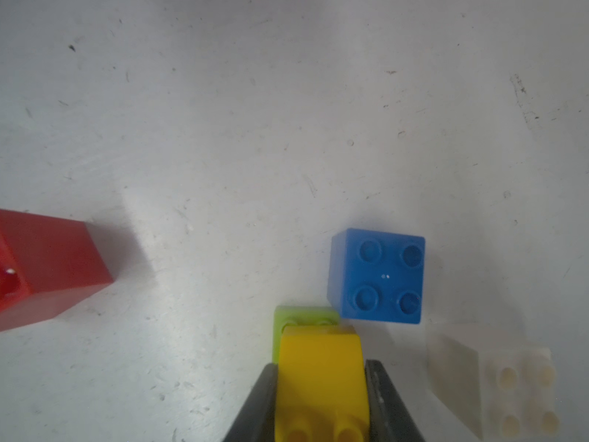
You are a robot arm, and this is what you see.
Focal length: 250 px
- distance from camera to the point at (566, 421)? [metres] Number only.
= 0.130
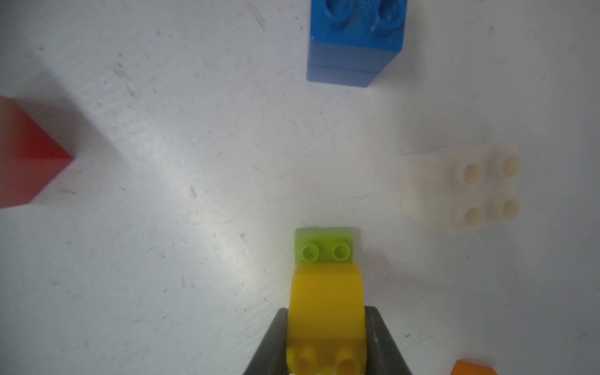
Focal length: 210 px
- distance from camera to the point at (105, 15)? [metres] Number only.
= 0.087
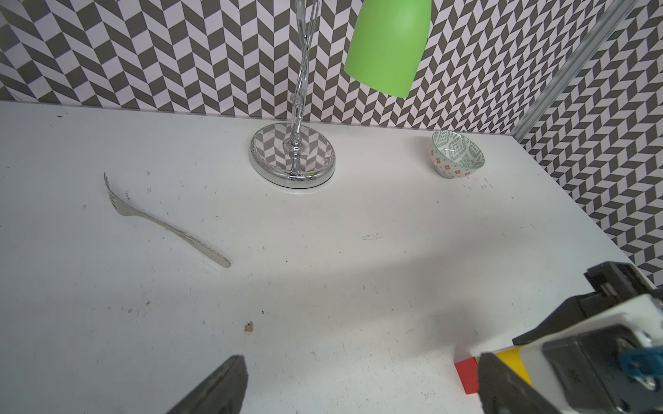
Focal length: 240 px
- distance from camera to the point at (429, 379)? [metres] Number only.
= 0.255
